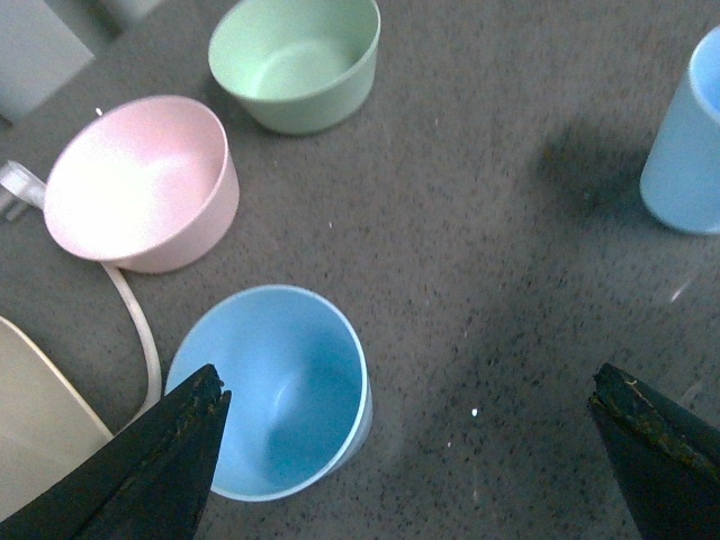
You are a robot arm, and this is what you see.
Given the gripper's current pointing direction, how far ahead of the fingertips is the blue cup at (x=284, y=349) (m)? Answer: 0.099 metres.
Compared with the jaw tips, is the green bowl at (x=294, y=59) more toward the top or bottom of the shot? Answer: Top.
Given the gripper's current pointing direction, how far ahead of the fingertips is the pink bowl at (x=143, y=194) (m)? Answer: 0.229 metres.
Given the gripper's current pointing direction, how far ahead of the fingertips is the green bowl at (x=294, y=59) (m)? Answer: 0.316 metres.
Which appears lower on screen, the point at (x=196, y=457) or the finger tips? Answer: The point at (x=196, y=457).
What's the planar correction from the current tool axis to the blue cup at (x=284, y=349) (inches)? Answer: Left by 1.8 inches, then down by 2.9 inches.
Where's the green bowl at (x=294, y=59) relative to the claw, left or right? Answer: Left.
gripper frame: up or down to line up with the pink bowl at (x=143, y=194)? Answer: Down.
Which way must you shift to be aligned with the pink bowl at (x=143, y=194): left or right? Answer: Left.
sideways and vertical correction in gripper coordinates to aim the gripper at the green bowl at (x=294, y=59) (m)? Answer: Left by 0.060 metres, then up by 0.042 metres.
